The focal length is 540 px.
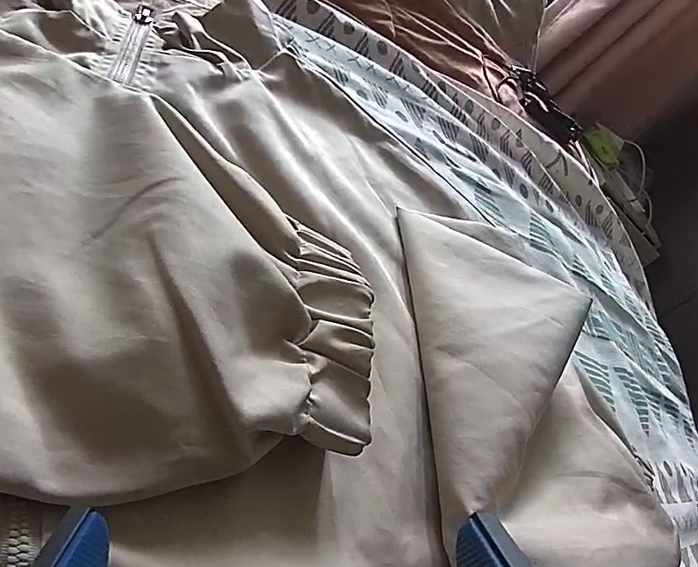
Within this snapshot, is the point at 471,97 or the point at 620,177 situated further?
the point at 620,177

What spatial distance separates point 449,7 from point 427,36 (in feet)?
0.440

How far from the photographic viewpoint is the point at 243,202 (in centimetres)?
22.1

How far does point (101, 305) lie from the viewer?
0.155 meters

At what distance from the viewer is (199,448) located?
0.474 feet

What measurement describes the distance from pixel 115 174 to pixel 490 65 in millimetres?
757

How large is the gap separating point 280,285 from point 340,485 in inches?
3.08

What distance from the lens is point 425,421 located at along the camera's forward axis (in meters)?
0.248

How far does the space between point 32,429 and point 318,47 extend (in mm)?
436

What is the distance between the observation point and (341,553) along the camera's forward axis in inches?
6.85

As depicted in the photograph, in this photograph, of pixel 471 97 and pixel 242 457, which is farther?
pixel 471 97

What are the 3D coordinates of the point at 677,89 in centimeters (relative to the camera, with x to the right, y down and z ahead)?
(109.4, -68.2, 147.3)

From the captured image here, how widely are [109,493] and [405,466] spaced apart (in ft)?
0.434

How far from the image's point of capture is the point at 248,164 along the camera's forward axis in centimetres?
28.1

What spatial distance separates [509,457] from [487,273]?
129mm

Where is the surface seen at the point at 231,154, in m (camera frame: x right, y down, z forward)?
(-0.061, -0.070, 0.281)

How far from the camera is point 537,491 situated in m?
0.269

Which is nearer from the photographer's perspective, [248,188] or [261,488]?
[261,488]

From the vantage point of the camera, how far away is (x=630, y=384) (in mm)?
501

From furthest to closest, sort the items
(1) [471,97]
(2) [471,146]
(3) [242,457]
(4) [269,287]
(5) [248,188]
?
(1) [471,97] → (2) [471,146] → (5) [248,188] → (4) [269,287] → (3) [242,457]

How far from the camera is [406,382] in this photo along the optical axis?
254mm

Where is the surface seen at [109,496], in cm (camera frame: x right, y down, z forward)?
(-6.4, 5.6, 12.7)

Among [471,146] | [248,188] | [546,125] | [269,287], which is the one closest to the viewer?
[269,287]
